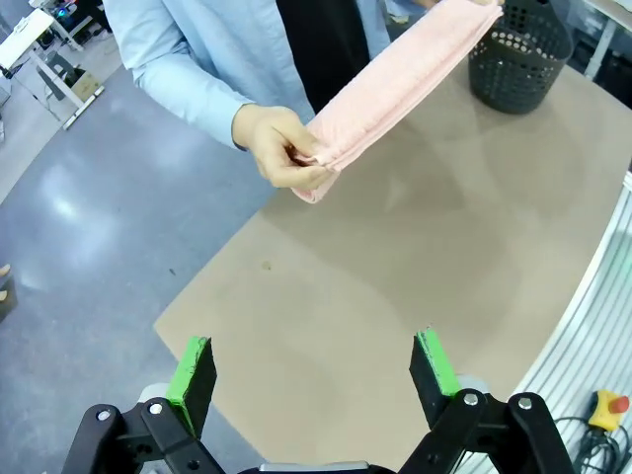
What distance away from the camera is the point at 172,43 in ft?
1.658

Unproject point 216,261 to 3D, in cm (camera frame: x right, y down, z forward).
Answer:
(-19.8, 3.7, 69.8)

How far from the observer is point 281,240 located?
69.0 centimetres

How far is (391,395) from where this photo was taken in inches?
21.80

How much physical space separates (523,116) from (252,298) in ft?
2.371

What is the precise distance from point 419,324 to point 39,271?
2423 millimetres

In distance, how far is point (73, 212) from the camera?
2.020 metres

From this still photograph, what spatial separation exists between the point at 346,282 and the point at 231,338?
235 millimetres

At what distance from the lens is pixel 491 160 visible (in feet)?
2.209

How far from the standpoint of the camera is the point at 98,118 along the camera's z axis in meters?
2.340

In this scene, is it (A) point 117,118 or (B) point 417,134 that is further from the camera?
(A) point 117,118

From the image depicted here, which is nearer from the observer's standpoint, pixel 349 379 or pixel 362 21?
pixel 349 379

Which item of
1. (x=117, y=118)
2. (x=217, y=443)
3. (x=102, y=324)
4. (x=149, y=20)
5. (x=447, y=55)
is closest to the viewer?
(x=447, y=55)

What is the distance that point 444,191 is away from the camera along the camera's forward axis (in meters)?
0.667

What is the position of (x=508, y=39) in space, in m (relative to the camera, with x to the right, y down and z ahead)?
(0.474, -0.502, 0.692)

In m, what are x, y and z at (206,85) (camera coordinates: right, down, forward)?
(-0.163, -0.236, 0.486)

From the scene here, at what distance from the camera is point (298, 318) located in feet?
2.066

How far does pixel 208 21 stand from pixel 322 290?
49.9cm

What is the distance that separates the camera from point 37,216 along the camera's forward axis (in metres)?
2.104

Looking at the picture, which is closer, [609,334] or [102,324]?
[609,334]

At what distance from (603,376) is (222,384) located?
0.838 metres

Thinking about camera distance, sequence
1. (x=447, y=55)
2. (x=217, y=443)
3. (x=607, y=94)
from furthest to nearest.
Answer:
1. (x=217, y=443)
2. (x=607, y=94)
3. (x=447, y=55)

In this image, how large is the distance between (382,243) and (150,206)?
164.6 cm
